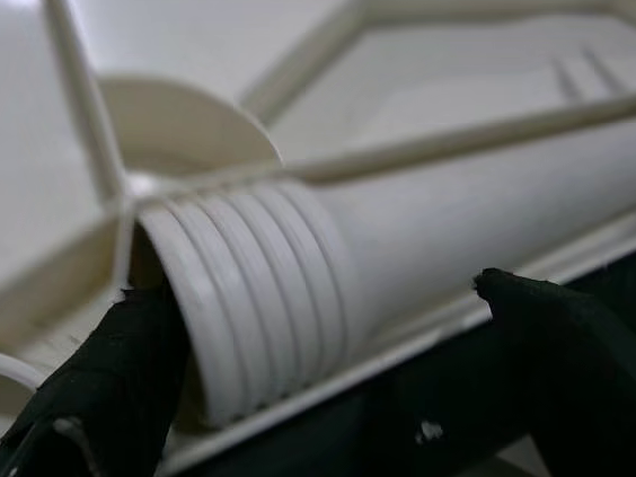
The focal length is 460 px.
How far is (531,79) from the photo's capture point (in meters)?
0.212

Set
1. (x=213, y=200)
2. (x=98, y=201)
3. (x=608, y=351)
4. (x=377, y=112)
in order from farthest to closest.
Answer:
(x=377, y=112) > (x=98, y=201) > (x=213, y=200) > (x=608, y=351)

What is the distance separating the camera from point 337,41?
0.589 feet

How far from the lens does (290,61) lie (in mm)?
167

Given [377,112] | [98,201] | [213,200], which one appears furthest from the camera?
[377,112]

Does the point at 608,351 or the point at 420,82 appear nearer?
the point at 608,351

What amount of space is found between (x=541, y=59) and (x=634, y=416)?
0.672 feet

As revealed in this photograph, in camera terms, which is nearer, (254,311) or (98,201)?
(254,311)

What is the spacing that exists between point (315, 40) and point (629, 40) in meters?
0.191

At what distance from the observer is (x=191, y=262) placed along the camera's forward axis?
0.082 m

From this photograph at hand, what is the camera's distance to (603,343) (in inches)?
2.64

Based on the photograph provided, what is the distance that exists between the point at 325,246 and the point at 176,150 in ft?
0.256

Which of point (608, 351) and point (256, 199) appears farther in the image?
point (256, 199)

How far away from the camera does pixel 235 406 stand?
0.294 ft

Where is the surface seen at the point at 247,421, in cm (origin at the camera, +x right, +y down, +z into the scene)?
(-1.6, 4.2, 10.3)

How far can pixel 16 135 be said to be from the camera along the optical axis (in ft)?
0.423

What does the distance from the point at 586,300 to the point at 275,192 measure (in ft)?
0.205

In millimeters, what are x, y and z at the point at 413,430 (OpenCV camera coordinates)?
(30, 61, 143)

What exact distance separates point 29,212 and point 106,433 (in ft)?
0.285

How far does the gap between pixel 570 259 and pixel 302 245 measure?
0.378 ft

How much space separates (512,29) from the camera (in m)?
0.221

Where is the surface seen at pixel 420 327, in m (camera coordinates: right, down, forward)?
(0.030, 0.026, 0.134)

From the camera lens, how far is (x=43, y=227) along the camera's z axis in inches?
4.80
